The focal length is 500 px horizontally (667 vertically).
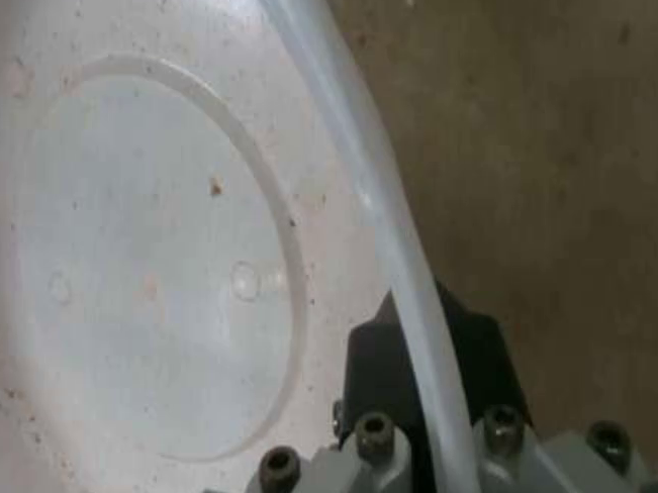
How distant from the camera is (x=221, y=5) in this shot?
0.152m

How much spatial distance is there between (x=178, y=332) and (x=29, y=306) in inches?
2.48

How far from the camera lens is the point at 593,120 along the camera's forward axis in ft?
2.105

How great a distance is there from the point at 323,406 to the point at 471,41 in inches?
24.30

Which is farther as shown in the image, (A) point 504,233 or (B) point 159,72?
(A) point 504,233

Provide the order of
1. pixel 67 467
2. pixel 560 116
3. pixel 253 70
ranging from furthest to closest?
1. pixel 560 116
2. pixel 67 467
3. pixel 253 70

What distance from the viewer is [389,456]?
0.090m

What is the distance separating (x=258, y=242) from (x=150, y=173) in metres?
0.041

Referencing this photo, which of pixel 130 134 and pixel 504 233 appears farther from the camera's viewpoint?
pixel 504 233

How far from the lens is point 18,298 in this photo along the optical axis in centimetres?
19.9

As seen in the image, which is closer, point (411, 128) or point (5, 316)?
point (5, 316)

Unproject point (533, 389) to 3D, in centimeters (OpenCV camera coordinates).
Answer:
(32.6, 17.1, 75.1)

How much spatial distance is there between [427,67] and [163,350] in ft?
2.041

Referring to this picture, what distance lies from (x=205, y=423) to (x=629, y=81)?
0.650 m

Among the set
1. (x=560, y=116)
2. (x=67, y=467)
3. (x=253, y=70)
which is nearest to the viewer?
(x=253, y=70)

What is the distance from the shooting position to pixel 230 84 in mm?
157

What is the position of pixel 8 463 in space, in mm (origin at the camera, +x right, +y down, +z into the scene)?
(-129, 66, 207)

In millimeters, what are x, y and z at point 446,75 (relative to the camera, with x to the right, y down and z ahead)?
(173, -189, 716)

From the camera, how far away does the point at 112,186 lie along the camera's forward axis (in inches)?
6.94

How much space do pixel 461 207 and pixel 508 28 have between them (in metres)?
0.204

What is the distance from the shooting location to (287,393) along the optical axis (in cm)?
17.6

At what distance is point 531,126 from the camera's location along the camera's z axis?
68.7cm

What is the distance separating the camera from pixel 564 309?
710 millimetres
